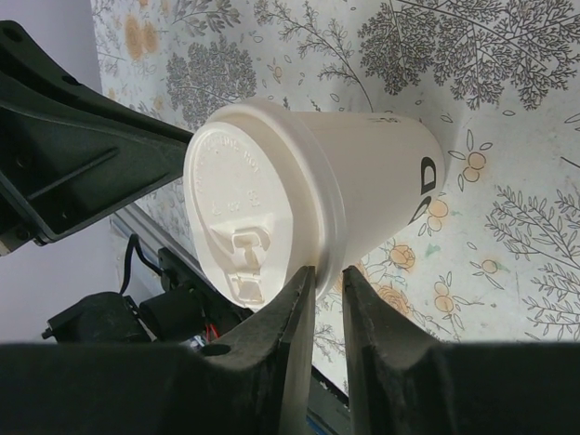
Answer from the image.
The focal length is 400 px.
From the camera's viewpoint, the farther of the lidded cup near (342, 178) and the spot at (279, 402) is the lidded cup near (342, 178).
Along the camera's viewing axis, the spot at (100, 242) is 72.7cm out.
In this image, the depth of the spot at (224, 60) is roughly 34.7cm.
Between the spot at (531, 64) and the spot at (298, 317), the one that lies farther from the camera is the spot at (531, 64).
